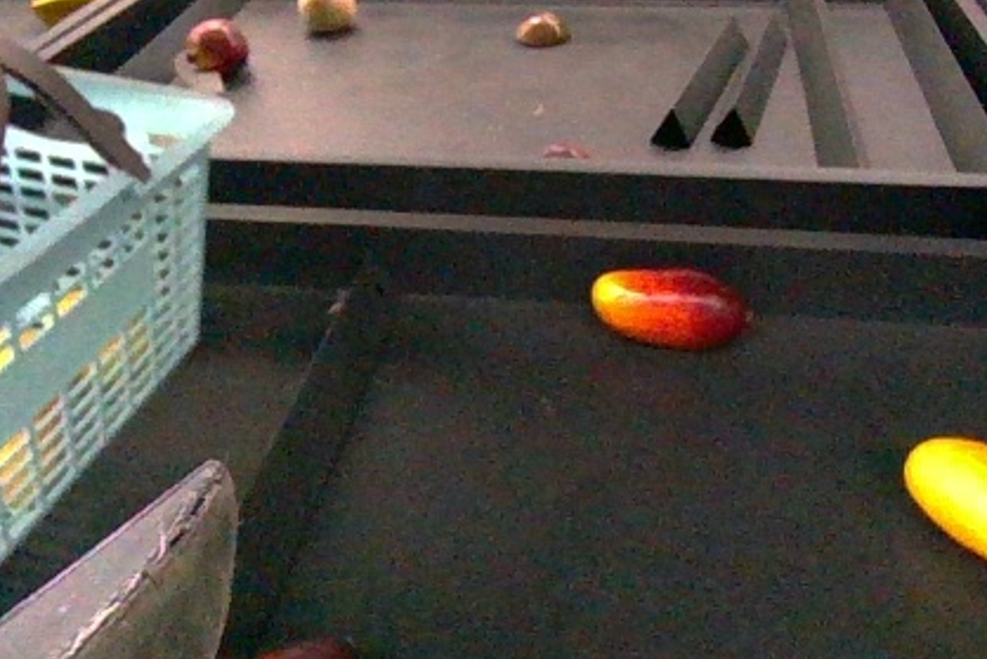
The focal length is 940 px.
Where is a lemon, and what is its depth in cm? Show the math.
Location: (964, 483)
Endpoints: (952, 535), (976, 439)
Size in the image = sqrt((976 - 952)^2 + (535 - 439)^2) = 99 px
Physical size ≈ 6.6 cm
Distance = focal length * physical size / size in the image = 940 * 6.6 / 99 = 62.7 cm
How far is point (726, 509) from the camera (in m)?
0.626
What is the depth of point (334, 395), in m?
0.696
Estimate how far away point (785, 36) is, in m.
1.364
